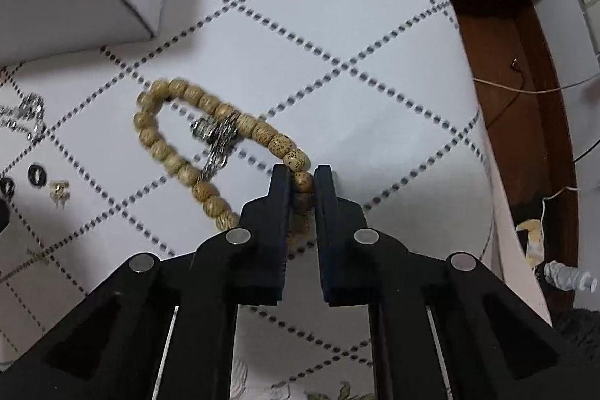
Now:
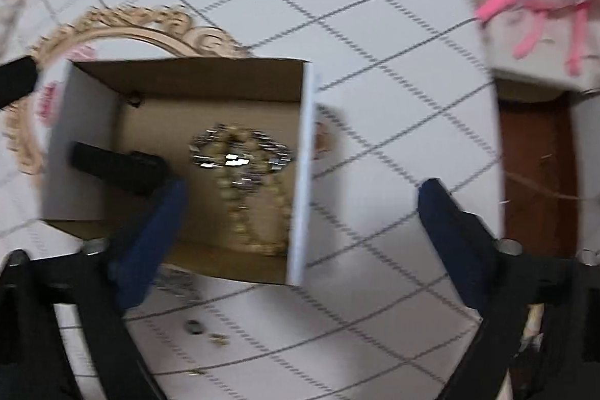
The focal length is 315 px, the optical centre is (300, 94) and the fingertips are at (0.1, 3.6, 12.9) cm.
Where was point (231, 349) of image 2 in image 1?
[74, 205]
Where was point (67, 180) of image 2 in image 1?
out of view
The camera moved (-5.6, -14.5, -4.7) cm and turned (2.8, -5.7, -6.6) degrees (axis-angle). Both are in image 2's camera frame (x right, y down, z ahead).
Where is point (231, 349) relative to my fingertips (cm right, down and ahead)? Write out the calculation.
Same point in image 1: (74, 205)
Lens distortion: too large to triangulate
Depth by eye ~ 17.7 cm
Right of the camera ~ -5.3 cm
Down from the camera ~ 19.4 cm
Offset = (right, down, depth) - fingertips = (-5.3, 19.4, 17.7) - (0.1, 3.6, 12.9) = (-5.4, 15.8, 4.8) cm
Is that point where the fingertips would close? no
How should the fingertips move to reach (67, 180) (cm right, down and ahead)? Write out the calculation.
Same point in image 1: out of view, so can't triangulate
Depth by eye ~ 17.5 cm
Right of the camera ~ -16.9 cm
Down from the camera ~ 6.2 cm
Offset = (right, down, depth) - fingertips = (-16.9, 6.2, 17.5) - (0.1, 3.6, 12.9) = (-17.0, 2.6, 4.6) cm
Is that point where the fingertips would close? no
